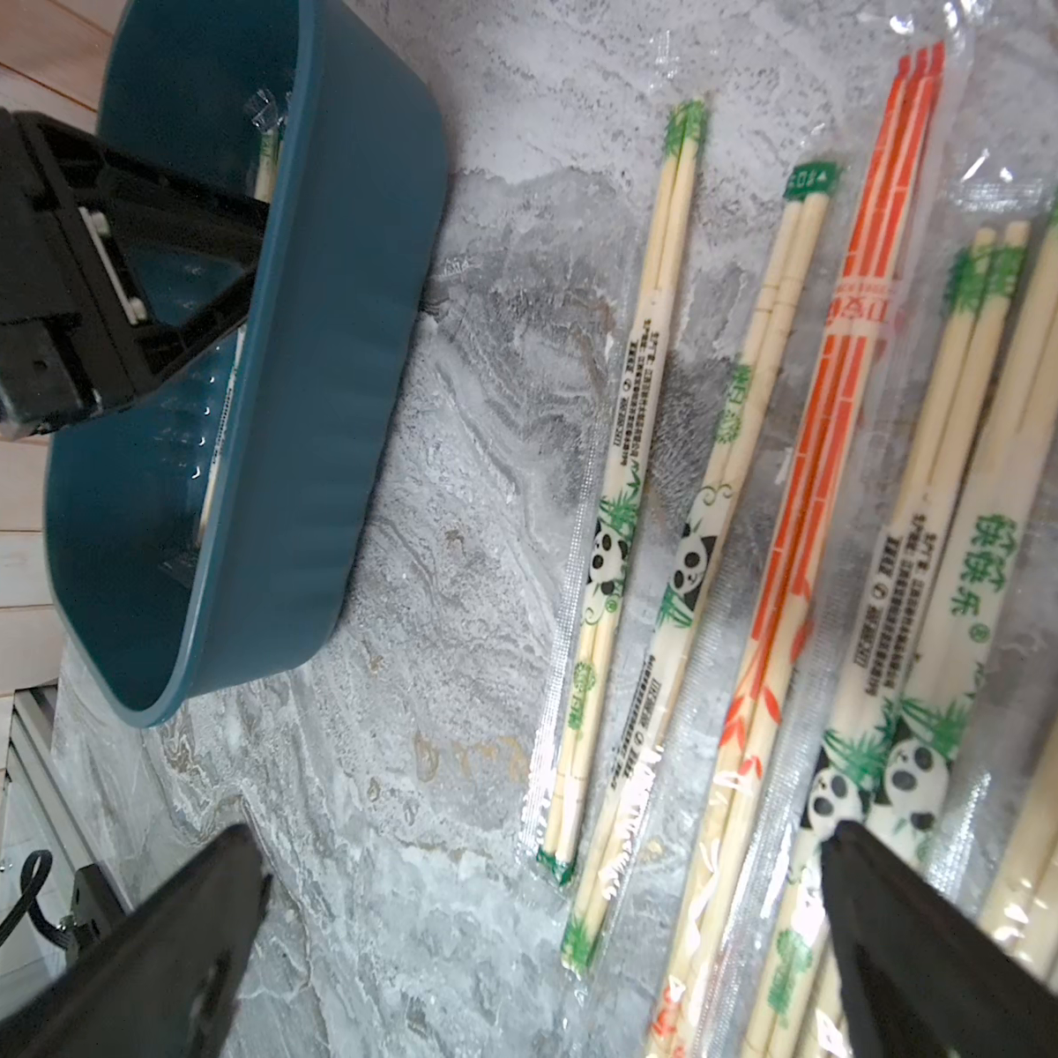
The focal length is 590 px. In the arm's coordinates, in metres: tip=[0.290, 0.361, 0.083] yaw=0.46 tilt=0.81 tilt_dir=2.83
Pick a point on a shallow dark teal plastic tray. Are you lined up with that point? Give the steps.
Shallow dark teal plastic tray: at (308, 494)
Spot straight below the gripper: (710, 757)
Offset right in the picture ≈ -0.123 m
Offset up in the picture ≈ 0.065 m
Picture right, in the arm's axes = (cos(yaw), sin(yaw)) = (cos(0.46), sin(0.46)) = (0.896, 0.444)
Picture up, in the arm's axes = (-sin(yaw), cos(yaw)) = (-0.444, 0.896)
Move = offset right × picture right + offset up × picture up = -0.123 × (0.896, 0.444) + 0.065 × (-0.444, 0.896) = (-0.139, 0.004) m
New position = tip + move = (0.290, 0.361) + (-0.139, 0.004) = (0.151, 0.365) m
Distance to move = √((-0.139)² + 0.004²) = 0.139 m
Lined up (within 0.02 m)? 0.139 ≥ 0.02, so no
